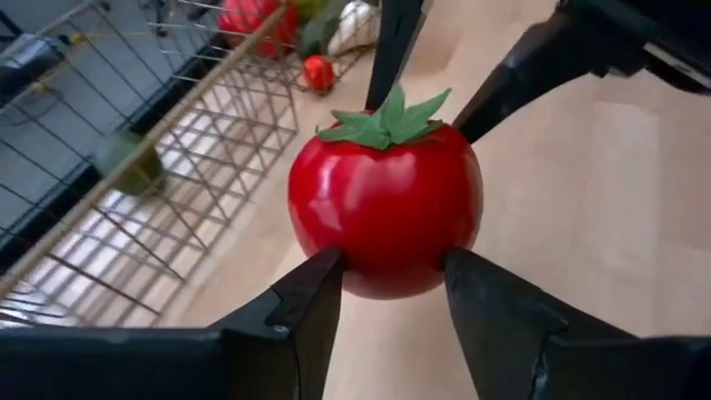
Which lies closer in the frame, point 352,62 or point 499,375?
point 499,375

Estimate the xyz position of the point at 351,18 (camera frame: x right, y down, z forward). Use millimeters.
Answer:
(-8, -212, 409)

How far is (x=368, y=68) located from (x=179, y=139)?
222 mm

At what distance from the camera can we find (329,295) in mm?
87

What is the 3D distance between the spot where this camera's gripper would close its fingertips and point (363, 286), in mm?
11

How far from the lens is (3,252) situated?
0.314 m

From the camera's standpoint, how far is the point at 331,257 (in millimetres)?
97

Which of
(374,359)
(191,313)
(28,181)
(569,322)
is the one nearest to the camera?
(569,322)

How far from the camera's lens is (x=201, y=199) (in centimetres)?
32.6

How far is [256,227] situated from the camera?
0.294 meters

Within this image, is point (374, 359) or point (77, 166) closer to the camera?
point (374, 359)

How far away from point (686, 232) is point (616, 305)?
0.248 feet

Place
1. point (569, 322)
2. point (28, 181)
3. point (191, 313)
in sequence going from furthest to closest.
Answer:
point (28, 181), point (191, 313), point (569, 322)

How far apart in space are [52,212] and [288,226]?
0.241 metres

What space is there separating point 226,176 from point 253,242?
0.289ft

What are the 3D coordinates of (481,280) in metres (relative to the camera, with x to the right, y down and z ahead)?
(0.028, 0.018, 0.083)

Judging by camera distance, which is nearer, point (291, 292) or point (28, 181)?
point (291, 292)

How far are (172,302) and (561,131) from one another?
0.340 m

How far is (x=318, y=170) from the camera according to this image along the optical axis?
4.25 inches

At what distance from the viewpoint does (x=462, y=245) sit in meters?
0.111

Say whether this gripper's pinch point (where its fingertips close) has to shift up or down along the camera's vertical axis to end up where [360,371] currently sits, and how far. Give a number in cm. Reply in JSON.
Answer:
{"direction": "down", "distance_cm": 8.2}

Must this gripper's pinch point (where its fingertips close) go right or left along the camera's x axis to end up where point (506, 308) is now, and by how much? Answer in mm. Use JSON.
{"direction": "right", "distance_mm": 19}

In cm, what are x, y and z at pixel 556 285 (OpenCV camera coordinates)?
(12.5, 5.1, 22.7)

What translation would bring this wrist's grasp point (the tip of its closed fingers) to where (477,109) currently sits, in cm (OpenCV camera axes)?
(3.6, -5.6, 3.2)

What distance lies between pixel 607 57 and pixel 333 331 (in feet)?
0.383

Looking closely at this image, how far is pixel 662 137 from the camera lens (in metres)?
0.284

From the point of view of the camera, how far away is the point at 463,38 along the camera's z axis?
42.1 centimetres
